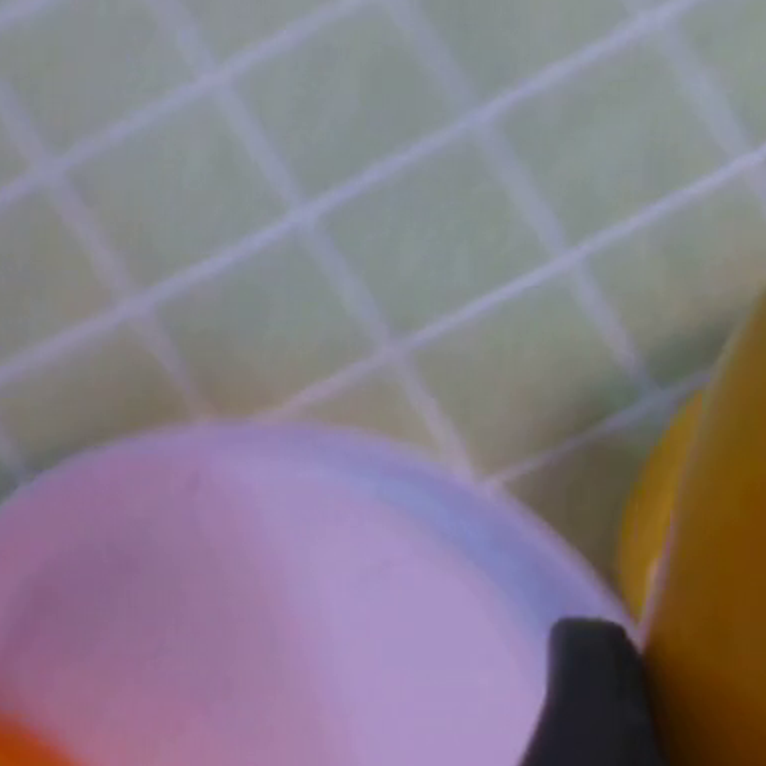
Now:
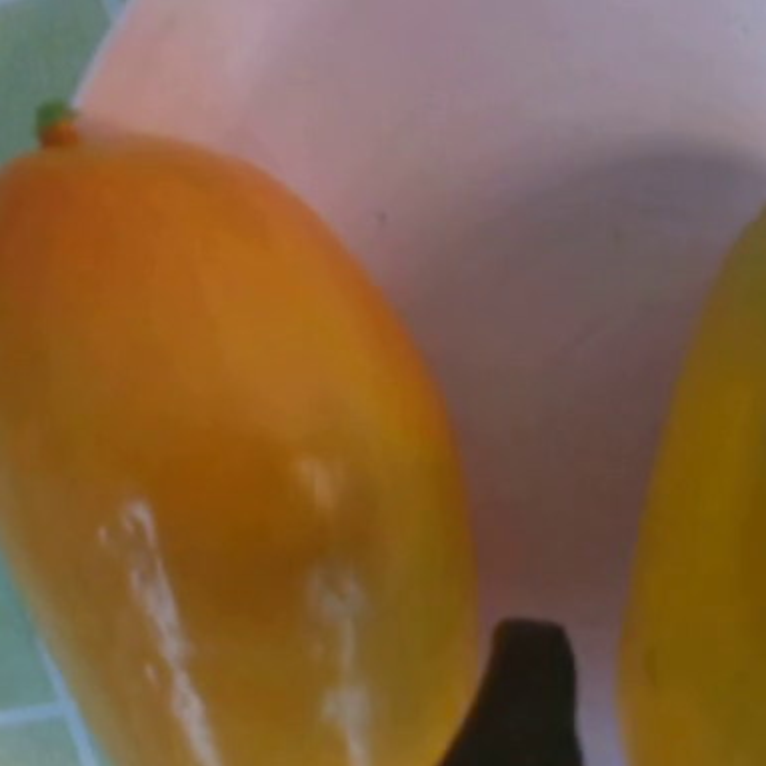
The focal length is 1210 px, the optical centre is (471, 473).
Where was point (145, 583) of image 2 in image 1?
out of view
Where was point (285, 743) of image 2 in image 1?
out of view
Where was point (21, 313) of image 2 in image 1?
out of view
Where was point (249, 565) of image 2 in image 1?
out of view
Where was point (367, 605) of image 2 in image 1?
out of view
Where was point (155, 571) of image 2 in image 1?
out of view
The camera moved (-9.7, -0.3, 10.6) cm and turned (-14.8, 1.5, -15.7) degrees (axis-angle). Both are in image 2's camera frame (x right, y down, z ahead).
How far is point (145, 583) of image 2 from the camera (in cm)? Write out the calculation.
Same point in image 1: out of view, so can't triangulate
Depth: about 14.5 cm
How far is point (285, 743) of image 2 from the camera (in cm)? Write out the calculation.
Same point in image 1: out of view, so can't triangulate
Depth: about 15.2 cm
